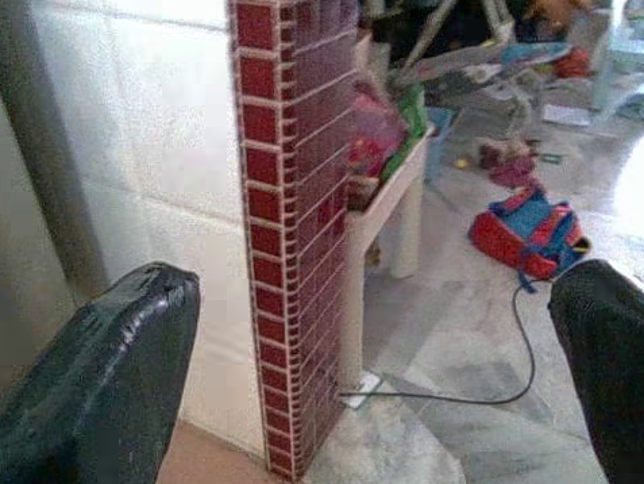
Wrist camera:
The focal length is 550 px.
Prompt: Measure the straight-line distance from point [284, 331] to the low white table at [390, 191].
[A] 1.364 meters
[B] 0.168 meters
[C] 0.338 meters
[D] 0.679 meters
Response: C

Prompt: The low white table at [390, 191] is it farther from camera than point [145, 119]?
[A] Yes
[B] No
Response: A

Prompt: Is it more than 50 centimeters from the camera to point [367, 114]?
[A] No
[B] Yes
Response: B

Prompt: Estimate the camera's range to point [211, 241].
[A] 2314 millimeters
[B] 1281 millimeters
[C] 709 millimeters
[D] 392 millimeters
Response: C

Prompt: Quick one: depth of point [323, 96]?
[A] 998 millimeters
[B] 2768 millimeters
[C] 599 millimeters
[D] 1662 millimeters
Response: C

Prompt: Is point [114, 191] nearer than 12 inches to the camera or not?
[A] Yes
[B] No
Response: B

